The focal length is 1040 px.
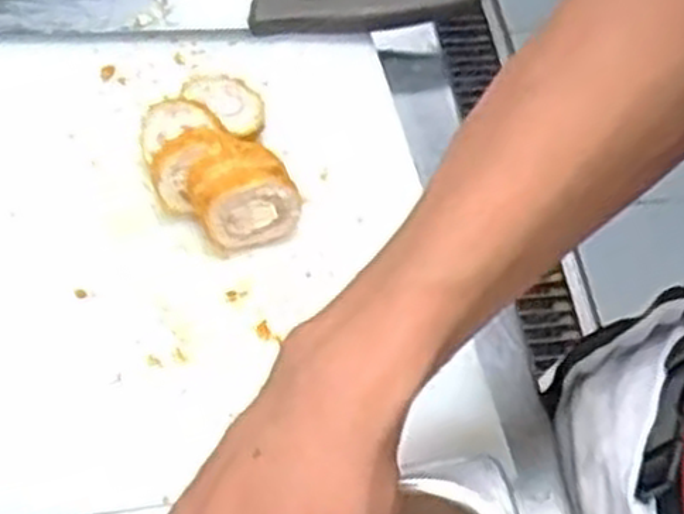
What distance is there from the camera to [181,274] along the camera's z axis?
0.54 m

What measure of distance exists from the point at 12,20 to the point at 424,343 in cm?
42.5

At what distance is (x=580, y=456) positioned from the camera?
0.48 meters

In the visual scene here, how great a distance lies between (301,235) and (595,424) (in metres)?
0.18

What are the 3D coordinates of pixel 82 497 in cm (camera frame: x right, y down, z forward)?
(-12.0, 11.2, 47.3)

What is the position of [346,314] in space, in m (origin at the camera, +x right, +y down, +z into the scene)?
(0.002, 0.019, 0.340)

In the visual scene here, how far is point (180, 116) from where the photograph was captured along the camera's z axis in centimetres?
55.7

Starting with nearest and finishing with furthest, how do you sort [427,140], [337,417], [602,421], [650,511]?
[337,417] < [650,511] < [602,421] < [427,140]

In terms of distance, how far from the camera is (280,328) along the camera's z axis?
1.677 ft

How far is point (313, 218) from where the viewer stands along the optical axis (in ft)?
1.84

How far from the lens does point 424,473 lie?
1.406 feet

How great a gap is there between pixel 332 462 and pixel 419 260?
0.233 ft

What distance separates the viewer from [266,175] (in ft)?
1.73

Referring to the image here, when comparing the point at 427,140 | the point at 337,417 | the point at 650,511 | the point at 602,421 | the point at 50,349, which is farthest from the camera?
the point at 427,140

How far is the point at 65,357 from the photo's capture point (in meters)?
0.51

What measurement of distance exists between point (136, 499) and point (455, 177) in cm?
22.5

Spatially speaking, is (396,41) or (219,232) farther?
(396,41)

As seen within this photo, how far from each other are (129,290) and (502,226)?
25.0 centimetres

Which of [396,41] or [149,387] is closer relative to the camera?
[149,387]

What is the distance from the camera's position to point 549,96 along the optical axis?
1.140ft

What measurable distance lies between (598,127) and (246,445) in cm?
15.6

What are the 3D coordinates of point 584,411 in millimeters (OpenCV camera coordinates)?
(113, 72, 488)

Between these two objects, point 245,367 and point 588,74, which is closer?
point 588,74
